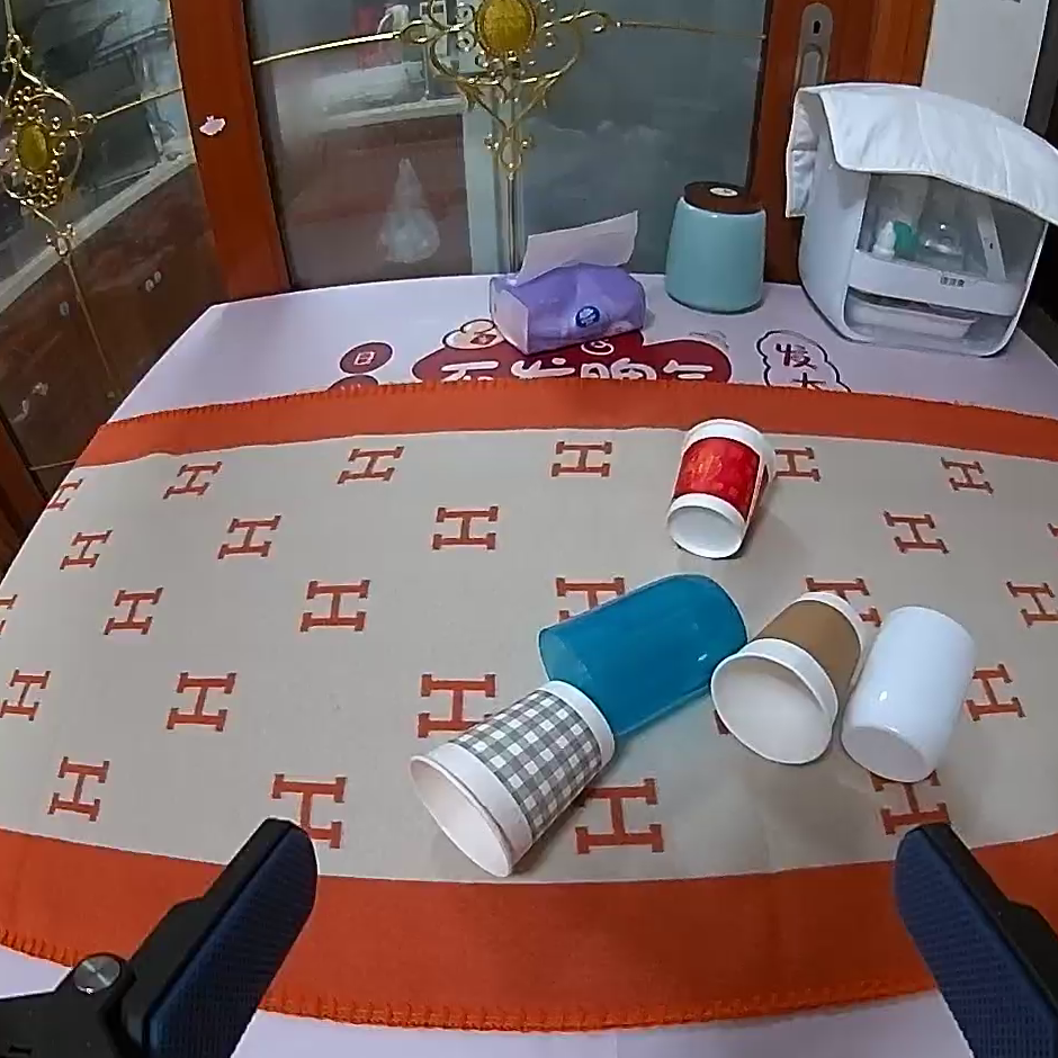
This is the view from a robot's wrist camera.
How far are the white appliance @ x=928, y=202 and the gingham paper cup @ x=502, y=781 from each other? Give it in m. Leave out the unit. 0.694
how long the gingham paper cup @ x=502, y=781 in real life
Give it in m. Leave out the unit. 0.102
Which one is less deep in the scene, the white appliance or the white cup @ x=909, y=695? white cup
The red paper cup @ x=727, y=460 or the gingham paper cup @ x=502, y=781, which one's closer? gingham paper cup
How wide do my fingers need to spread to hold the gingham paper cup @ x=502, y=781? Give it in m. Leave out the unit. 0.058
